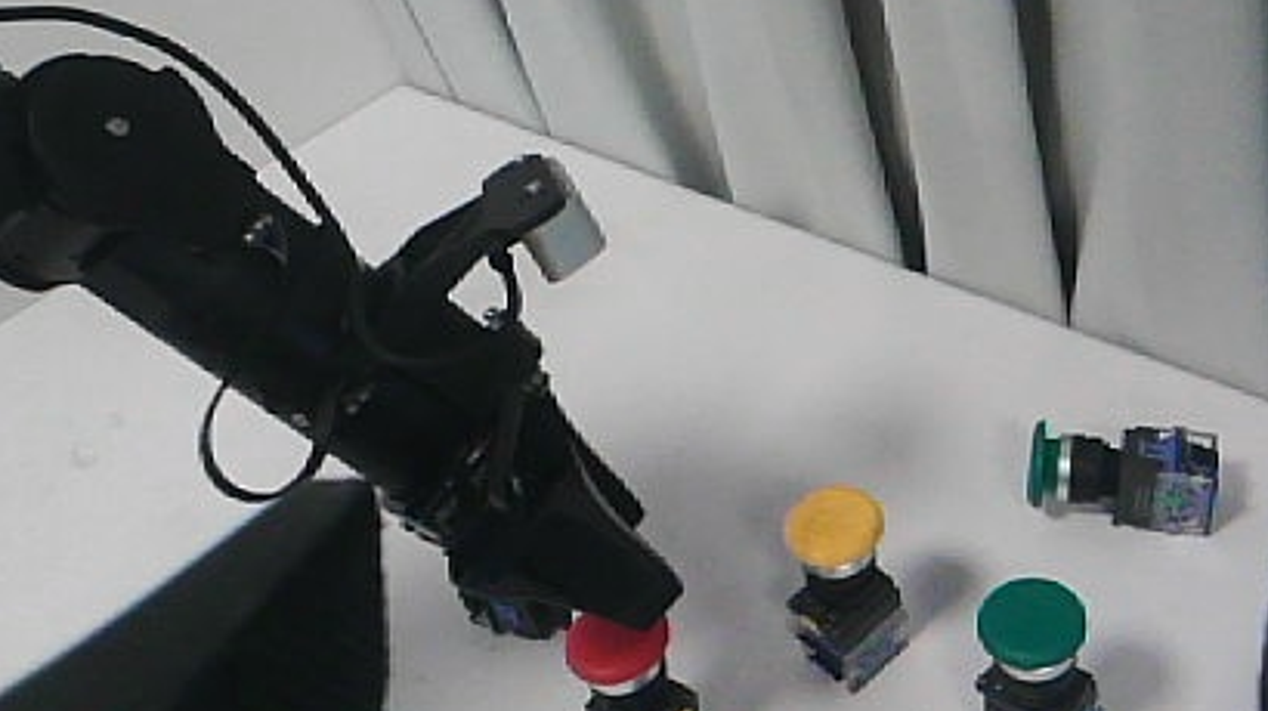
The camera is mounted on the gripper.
Operator: the yellow button near (x=839, y=520) how wide
Use centimeters. Answer in a sentence.
Robot: The breadth of the yellow button near (x=839, y=520) is about 3.7 cm.
Operator: I'd like the distance from the camera to the red button near (x=610, y=653). Use centimeters. Answer in a sentence.
Robot: The estimated depth of the red button near (x=610, y=653) from the camera is 53.9 cm.
Operator: What's the range from the camera to the yellow button near (x=839, y=520)? Use centimeters. Answer in a sentence.
Robot: The photo places the yellow button near (x=839, y=520) at a depth of 57.0 cm.
Operator: Distance from the yellow button near (x=839, y=520) to the red button near (x=610, y=653)? Use centimeters. Answer in a sentence.
Robot: The distance separating the red button near (x=610, y=653) and the yellow button near (x=839, y=520) is roughly 9.6 cm.
